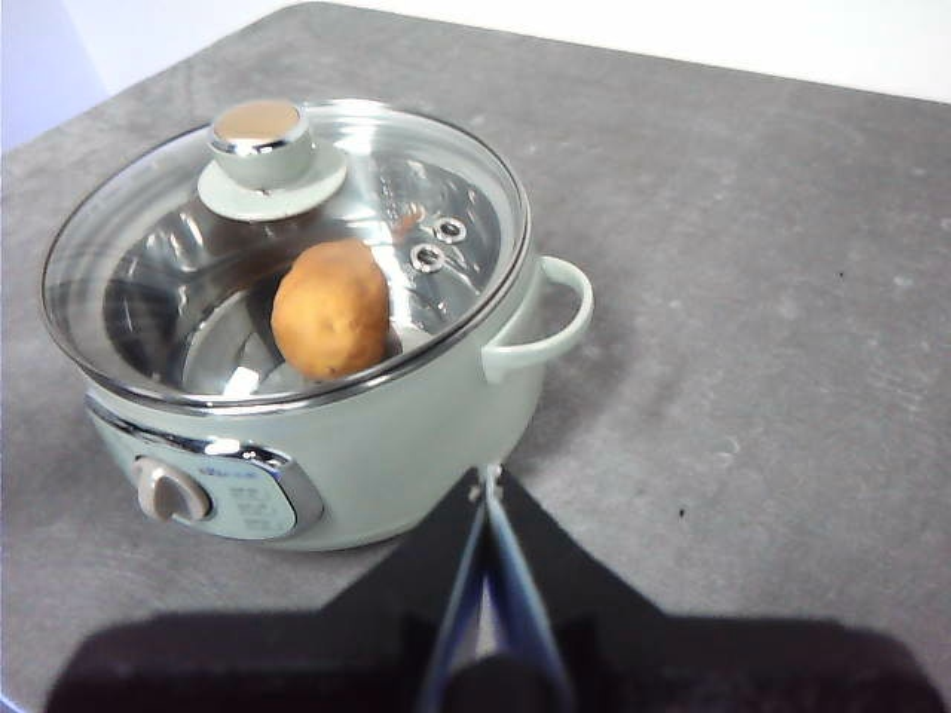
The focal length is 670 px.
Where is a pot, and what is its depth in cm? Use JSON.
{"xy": [232, 446], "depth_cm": 27.4}
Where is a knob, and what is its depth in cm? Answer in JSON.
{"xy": [170, 490], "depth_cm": 29.5}
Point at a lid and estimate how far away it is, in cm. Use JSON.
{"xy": [164, 274], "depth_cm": 38.9}
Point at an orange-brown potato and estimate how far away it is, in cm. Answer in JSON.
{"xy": [332, 300], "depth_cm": 35.6}
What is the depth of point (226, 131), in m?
0.302
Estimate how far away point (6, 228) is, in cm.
61.4
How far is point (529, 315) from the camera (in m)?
0.324
